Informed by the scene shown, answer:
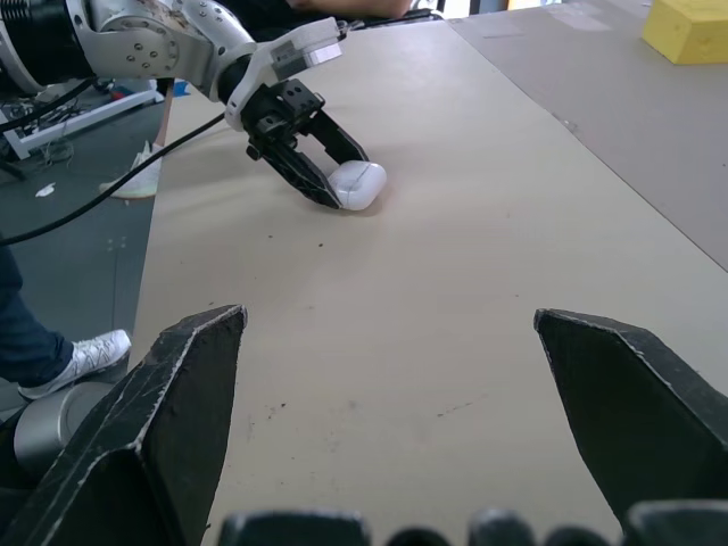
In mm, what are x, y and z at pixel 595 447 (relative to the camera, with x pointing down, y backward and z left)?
(32, -82, -43)

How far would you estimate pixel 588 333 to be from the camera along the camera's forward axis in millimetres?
82

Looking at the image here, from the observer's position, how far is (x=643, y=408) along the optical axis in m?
0.069

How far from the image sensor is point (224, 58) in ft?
1.123

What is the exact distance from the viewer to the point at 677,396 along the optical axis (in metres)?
0.062

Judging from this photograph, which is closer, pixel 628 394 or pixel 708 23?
pixel 628 394

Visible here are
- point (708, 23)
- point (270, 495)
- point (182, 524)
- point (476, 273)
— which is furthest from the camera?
point (708, 23)

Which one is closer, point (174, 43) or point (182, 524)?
point (182, 524)

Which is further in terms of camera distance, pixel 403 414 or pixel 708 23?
pixel 708 23

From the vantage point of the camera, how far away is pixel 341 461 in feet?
0.715

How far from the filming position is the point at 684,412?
61 mm

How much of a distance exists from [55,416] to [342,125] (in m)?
0.370

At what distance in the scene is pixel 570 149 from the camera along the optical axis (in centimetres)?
39.8

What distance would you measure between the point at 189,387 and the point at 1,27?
0.356 meters

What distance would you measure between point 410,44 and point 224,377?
0.612m

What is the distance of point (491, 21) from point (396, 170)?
1.342 ft

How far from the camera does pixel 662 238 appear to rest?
31.4 cm

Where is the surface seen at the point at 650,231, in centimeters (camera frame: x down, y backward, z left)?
(-3.2, -31.9, -20.6)

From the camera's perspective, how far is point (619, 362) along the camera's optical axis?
0.241 ft

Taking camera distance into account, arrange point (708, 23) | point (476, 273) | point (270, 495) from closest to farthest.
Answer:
point (270, 495)
point (476, 273)
point (708, 23)

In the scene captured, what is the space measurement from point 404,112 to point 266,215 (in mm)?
201

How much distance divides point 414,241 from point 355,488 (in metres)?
0.176

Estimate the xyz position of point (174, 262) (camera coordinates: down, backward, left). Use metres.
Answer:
(-0.009, -0.325, 0.141)
